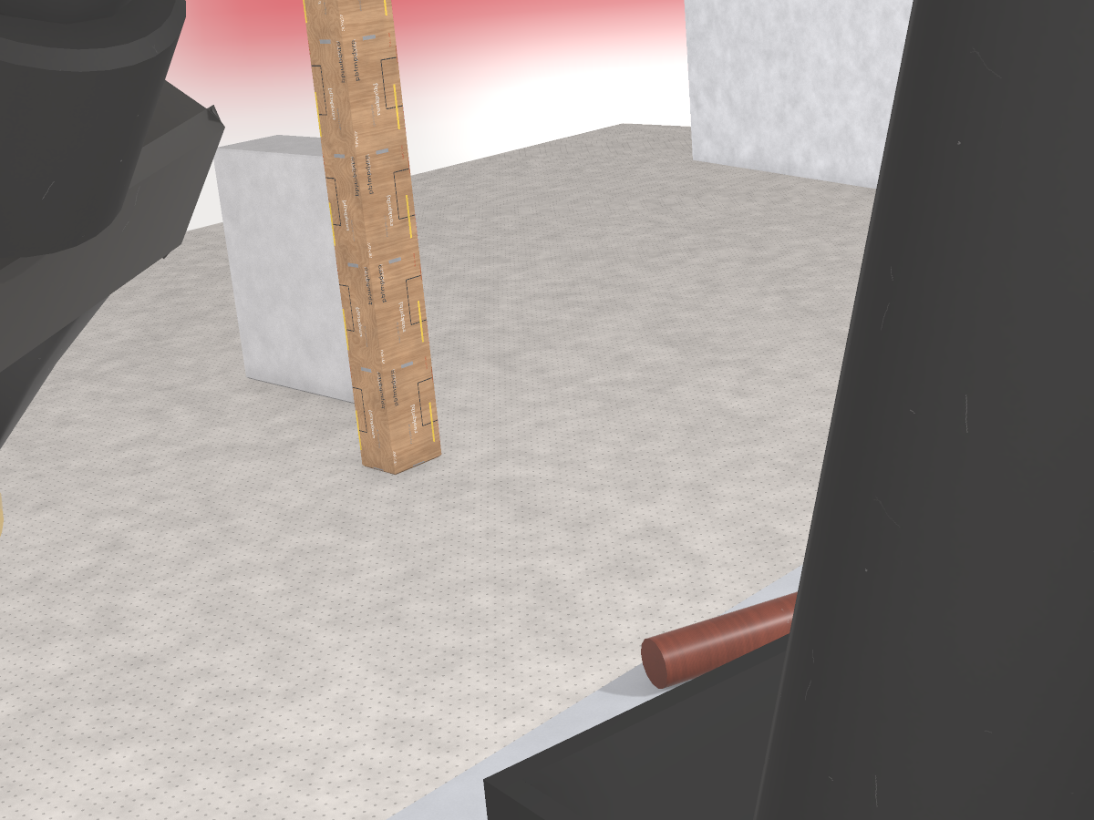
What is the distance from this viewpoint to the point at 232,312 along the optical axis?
4.06 m

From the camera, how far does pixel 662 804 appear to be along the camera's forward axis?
50.0 cm

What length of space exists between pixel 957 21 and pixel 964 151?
1.3 centimetres

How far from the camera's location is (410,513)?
2631 mm

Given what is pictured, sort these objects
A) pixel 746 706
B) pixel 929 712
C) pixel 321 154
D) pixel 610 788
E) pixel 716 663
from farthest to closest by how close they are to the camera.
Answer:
pixel 321 154 → pixel 716 663 → pixel 746 706 → pixel 610 788 → pixel 929 712

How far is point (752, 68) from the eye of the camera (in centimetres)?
526.7

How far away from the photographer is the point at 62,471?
298.3 cm

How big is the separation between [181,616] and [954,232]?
2.26m

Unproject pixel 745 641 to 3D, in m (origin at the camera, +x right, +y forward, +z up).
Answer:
(0.095, 0.753, -0.111)

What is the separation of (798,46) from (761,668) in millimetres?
4759

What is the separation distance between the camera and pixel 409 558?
245.3cm

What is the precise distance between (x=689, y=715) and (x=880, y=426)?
33.8cm

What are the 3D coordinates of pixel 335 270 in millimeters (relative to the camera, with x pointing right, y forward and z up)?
(-424, 3146, 280)

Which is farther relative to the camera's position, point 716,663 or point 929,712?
point 716,663

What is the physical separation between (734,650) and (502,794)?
0.31 m

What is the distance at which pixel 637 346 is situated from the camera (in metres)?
3.46

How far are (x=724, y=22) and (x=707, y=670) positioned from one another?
4.84 m

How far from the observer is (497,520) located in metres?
2.57

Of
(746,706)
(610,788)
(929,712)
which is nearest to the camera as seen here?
(929,712)

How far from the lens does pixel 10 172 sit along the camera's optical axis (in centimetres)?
31.7

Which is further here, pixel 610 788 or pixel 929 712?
pixel 610 788

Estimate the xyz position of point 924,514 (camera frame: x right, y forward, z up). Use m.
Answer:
(0.041, 0.172, -0.011)

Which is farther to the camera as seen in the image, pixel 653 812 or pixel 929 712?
pixel 653 812
